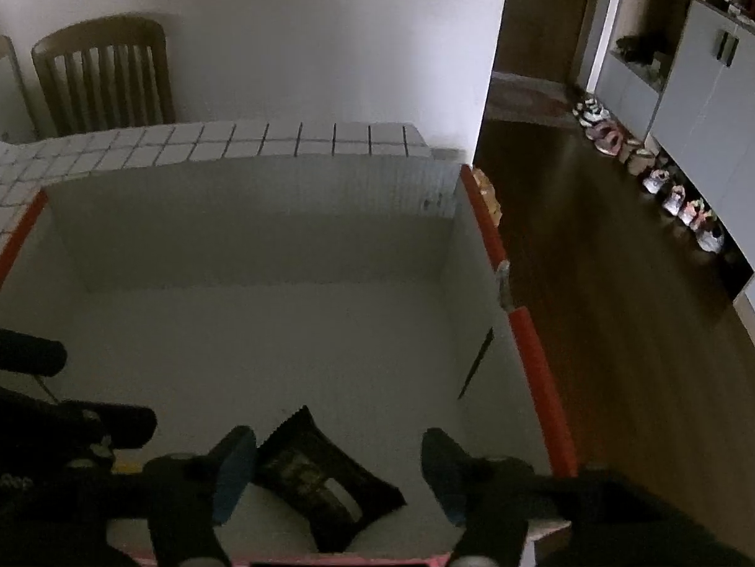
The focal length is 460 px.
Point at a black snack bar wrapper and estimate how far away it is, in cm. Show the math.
Pixel: (300, 464)
Opposite edges: (274, 431), (366, 527)
Apparent size = √((366 - 274)² + (527 - 431)²) = 133 px
Actual size ≈ 7.0 cm
Distance = focal length × actual size / apparent size = 460 × 7.0 / 133 = 24.2 cm
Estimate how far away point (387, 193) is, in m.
0.276
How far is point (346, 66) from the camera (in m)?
1.002
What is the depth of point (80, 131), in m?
1.065
